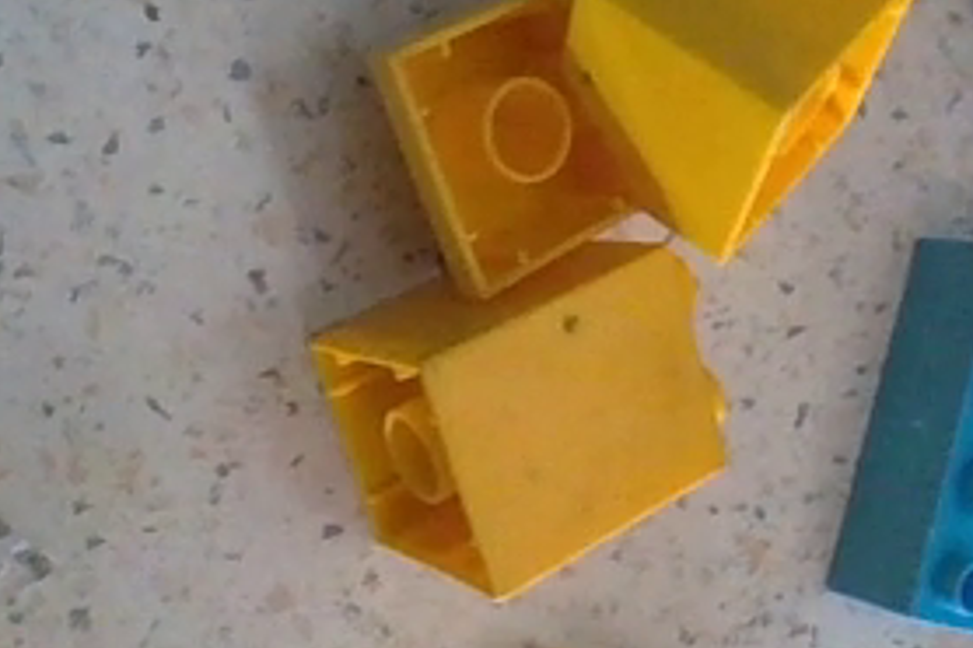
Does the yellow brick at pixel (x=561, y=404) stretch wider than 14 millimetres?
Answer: yes
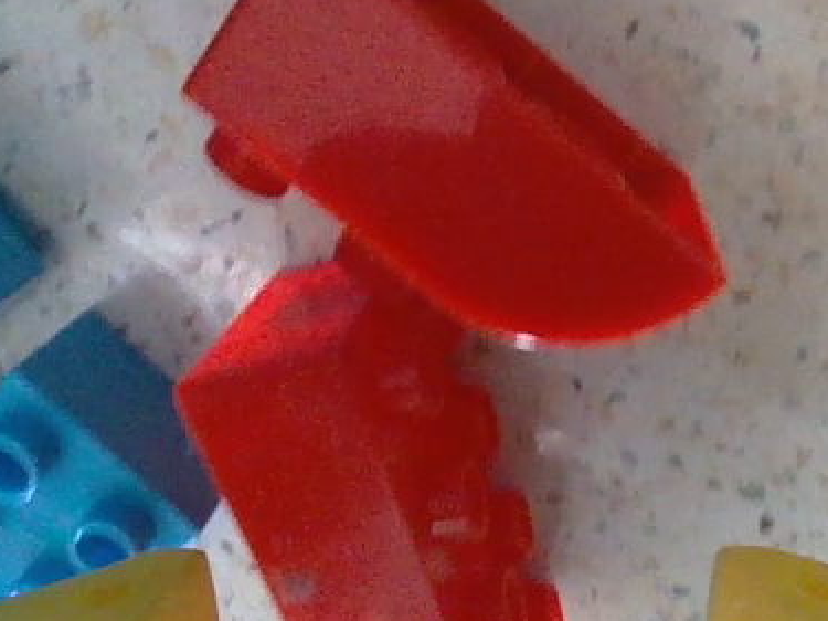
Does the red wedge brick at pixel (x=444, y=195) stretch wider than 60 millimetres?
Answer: no
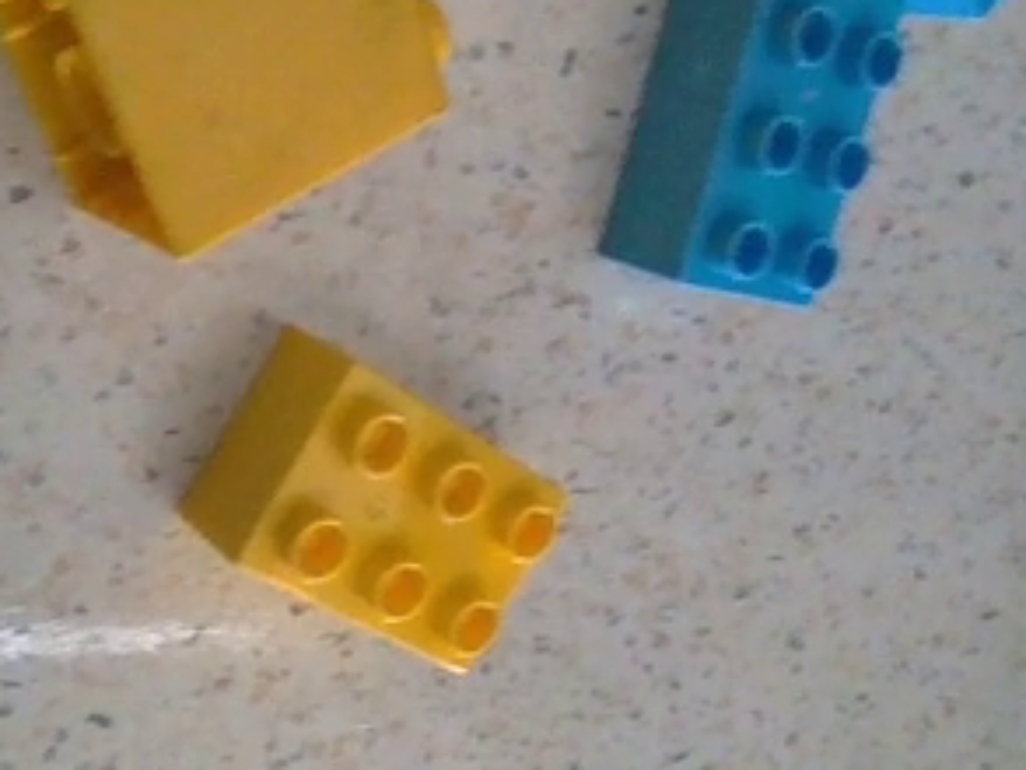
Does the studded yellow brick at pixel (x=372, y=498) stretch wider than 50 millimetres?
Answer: no
